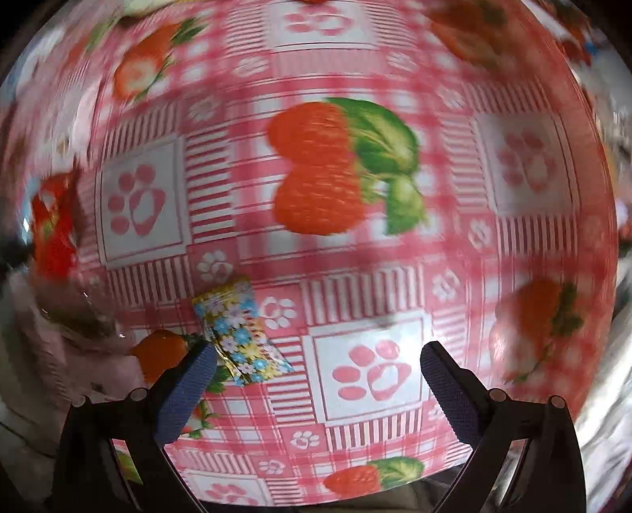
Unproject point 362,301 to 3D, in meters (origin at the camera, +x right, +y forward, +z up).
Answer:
(0.022, 0.115, -0.021)

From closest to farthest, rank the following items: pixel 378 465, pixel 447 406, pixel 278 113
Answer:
1. pixel 447 406
2. pixel 278 113
3. pixel 378 465

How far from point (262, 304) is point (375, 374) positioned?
7.0 centimetres

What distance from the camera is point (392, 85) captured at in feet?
0.353

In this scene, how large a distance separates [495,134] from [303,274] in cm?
14.9

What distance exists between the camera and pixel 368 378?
11.9 cm

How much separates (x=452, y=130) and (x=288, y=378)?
0.163 metres

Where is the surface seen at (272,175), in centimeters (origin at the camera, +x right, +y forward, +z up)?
(-2.0, 10.8, 3.7)

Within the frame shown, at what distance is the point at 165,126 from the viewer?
10.1 centimetres

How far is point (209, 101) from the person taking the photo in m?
0.102

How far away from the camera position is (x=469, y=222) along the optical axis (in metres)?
0.116

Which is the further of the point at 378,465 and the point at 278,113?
the point at 378,465

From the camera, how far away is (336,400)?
11.9cm

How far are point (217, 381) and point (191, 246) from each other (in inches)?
2.86

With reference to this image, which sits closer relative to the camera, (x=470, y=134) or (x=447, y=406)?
(x=447, y=406)

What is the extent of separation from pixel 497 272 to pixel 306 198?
0.119m

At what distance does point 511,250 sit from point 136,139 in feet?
0.759

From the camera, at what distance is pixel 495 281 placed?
0.393 feet

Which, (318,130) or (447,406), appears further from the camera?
(318,130)

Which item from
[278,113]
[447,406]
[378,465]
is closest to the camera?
[447,406]

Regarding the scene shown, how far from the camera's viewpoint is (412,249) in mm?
115

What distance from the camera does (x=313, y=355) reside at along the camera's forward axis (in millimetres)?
116

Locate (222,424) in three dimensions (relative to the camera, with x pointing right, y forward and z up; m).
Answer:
(-0.057, 0.116, -0.100)
